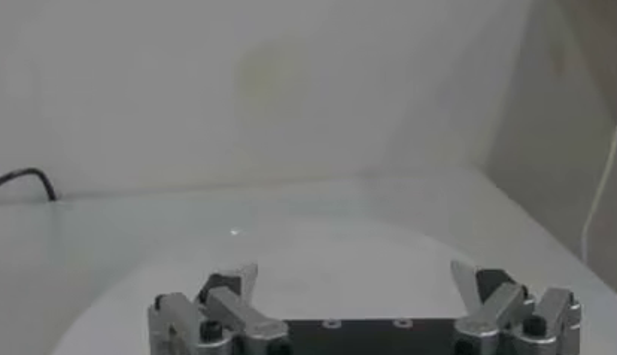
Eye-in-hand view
Estimate how far from the lens point (14, 209) is. Measure in cm. Round it. 58 cm
Estimate how far from the lens point (595, 39) is. Measure in cm. Round it. 60 cm
Estimate how far from the lens point (139, 70) is. Measure in cm. Round it. 56 cm
